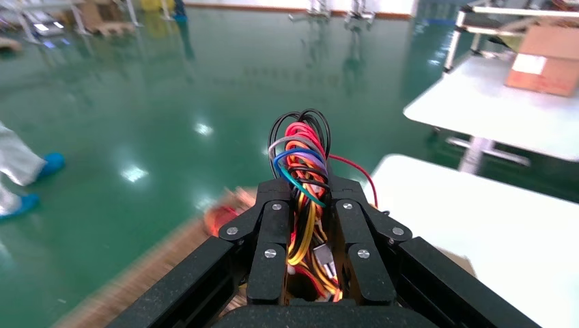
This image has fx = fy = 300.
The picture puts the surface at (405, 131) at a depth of 7.8 feet.
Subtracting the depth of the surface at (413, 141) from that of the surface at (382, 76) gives 3.6 feet.
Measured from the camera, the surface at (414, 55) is 12.9 feet away.
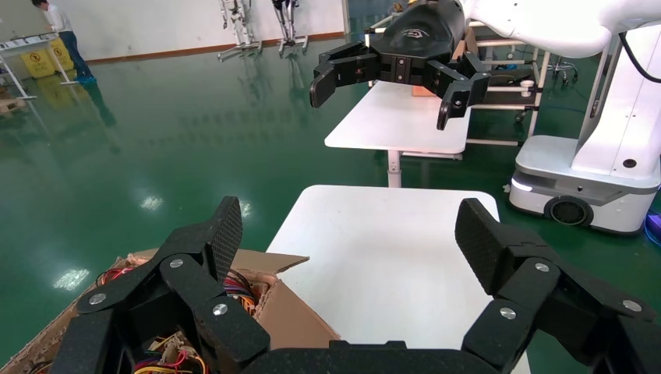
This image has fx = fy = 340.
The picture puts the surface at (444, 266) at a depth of 2.6 feet.
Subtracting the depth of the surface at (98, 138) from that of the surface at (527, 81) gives -4.3 feet.
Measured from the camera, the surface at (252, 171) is 8.6 feet away.
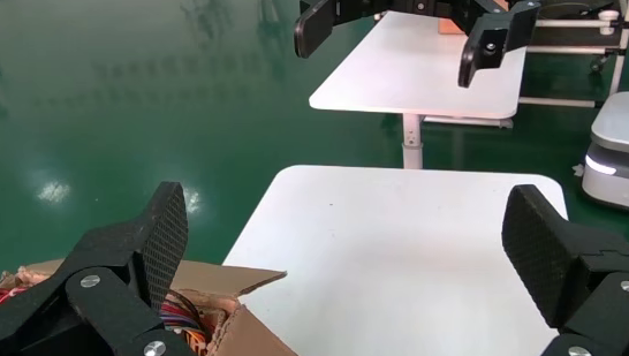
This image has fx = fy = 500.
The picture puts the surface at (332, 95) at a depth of 4.8 feet.
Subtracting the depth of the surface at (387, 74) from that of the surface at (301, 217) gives -1.9 feet.
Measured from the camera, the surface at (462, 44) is 5.5 feet away.
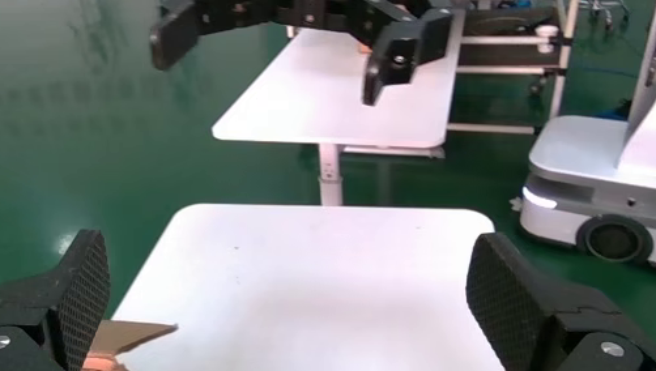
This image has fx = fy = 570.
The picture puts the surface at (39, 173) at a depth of 8.4 feet.
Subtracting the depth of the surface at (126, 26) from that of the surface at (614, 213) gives -8.5 feet.
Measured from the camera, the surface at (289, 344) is 2.6 feet away.
